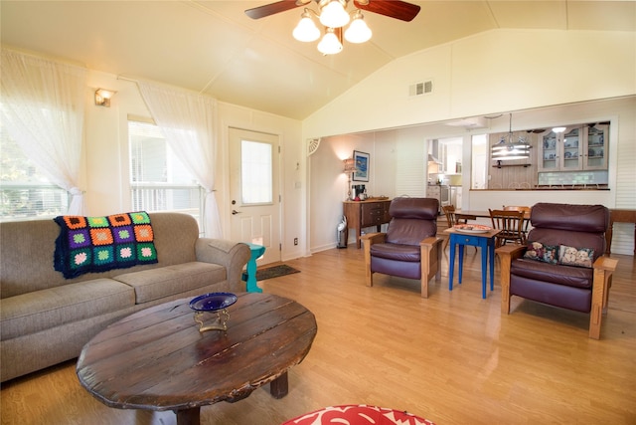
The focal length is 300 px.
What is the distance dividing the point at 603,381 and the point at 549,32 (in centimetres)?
305

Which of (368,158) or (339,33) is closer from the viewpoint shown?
(339,33)

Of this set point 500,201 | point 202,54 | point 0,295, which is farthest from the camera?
point 500,201

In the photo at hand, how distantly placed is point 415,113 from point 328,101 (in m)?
1.48

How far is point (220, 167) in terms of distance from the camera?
4094 millimetres

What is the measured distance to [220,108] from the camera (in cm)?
406

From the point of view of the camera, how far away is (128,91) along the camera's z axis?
321 centimetres

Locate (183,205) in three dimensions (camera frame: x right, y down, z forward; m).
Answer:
(-1.70, -0.09, 3.79)

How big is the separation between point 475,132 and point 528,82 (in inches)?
153

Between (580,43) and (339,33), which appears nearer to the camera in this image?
(339,33)

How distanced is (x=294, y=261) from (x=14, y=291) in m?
3.39

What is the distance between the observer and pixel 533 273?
2.71 meters

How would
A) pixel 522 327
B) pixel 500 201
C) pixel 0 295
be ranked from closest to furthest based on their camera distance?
pixel 0 295, pixel 522 327, pixel 500 201

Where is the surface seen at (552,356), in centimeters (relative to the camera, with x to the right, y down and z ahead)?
(166, 102, 213)

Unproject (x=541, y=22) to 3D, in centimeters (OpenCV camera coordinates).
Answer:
(212, -180, 285)

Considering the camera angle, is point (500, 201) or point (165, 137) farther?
point (500, 201)

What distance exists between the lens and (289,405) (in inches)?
65.7

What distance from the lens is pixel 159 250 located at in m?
2.90

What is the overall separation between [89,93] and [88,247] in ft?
5.18

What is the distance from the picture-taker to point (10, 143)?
254 centimetres

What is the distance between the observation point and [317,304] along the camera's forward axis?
315 centimetres

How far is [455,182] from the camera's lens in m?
10.1

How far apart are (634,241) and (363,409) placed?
6.63 metres
